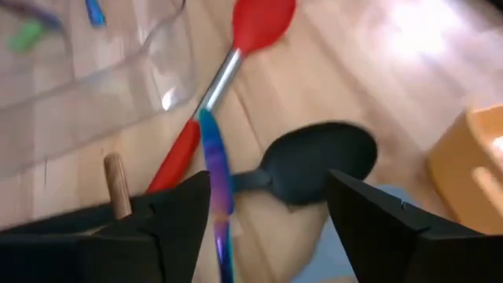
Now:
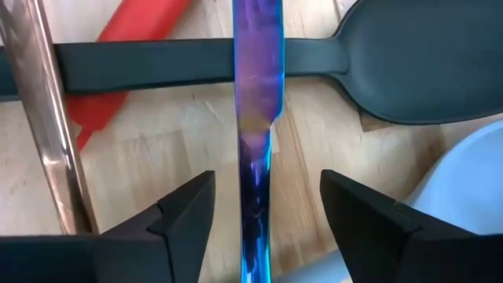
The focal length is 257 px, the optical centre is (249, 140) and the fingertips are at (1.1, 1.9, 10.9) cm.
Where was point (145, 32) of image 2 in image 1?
[170, 177]
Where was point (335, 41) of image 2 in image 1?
[261, 168]
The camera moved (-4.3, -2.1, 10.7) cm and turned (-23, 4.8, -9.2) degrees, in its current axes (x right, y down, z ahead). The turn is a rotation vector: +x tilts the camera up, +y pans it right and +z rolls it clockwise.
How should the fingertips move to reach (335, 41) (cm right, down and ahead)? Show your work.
In image 1: (261, 168)
Lens distortion: small
Corrected for the turn = (261, 168) rotated by (23, -4.8, 9.2) degrees = (243, 63)
Parallax in x = 243 − 335 = -92 px
Pixels from centre = 243 − 249 = -6 px
Depth = (focal length × move right − pixels from centre × move ahead) / parallax = (257 × (-4.3) − (-6) × 10.7) / (-92) = (-1105.1 − (-64.2)) / (-92) = -1040.9 / (-92) = 11.3 cm
Right of the camera = (x − centre x) × depth / focal length = (335 − 249) × 11.3 / 257 = 3.8 cm
Down from the camera = (y − centre y) × depth / focal length = (41 − 140) × 11.3 / 257 = -4.4 cm
Offset = (right, down, depth) − fingertips = (3.8, -4.4, 11.3) − (1.1, 1.9, 10.9) = (2.7, -6.3, 0.4) cm
If I closed now, would that point be between the fingertips? no
